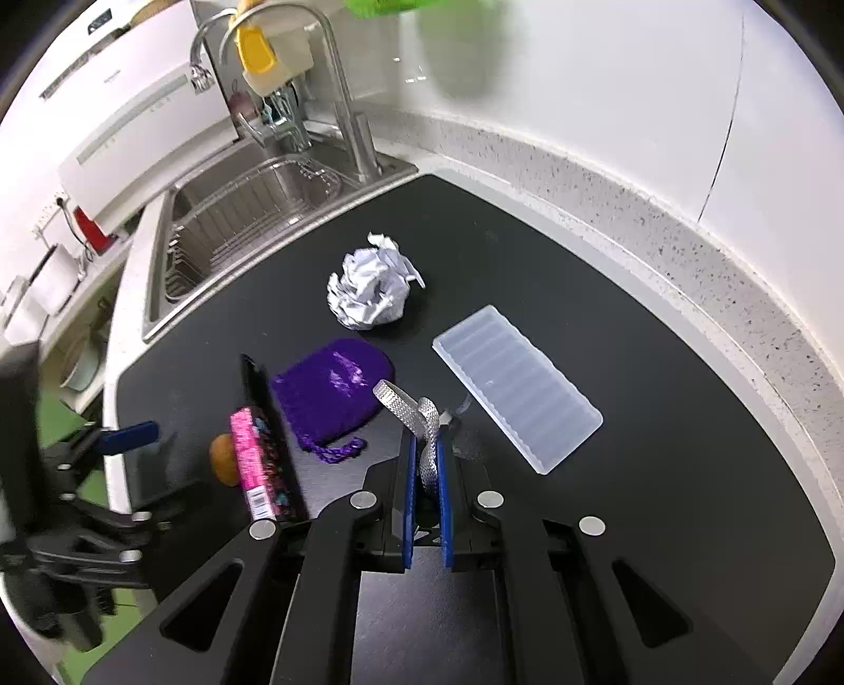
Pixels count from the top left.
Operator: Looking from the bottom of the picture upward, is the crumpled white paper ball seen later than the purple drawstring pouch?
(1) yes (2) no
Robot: (1) yes
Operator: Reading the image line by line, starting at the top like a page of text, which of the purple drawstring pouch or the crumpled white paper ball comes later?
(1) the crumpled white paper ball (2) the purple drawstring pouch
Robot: (2) the purple drawstring pouch
